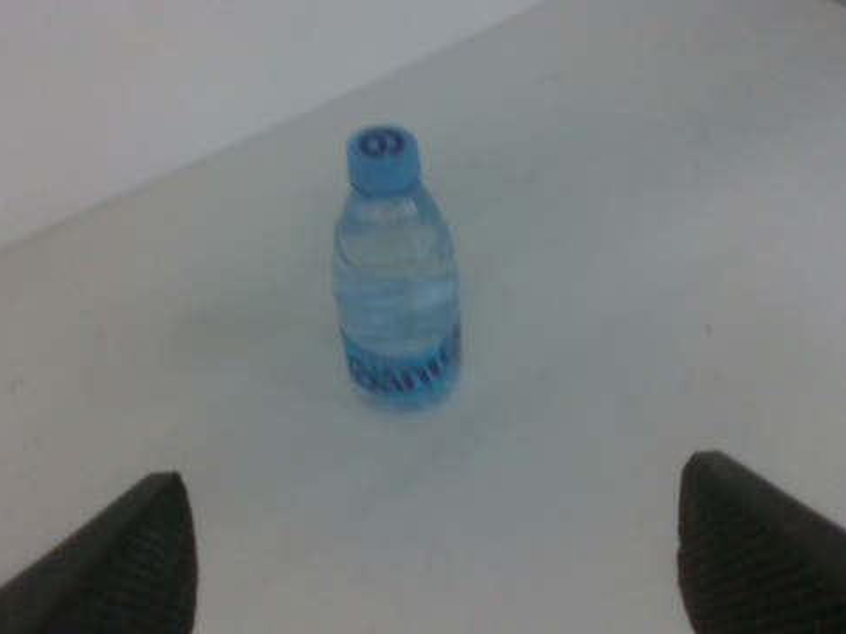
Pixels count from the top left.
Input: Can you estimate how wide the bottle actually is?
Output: Side to side, the width of the bottle is about 5.7 cm.
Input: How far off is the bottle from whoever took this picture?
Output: Measured from the camera, the bottle is 33.6 cm away.
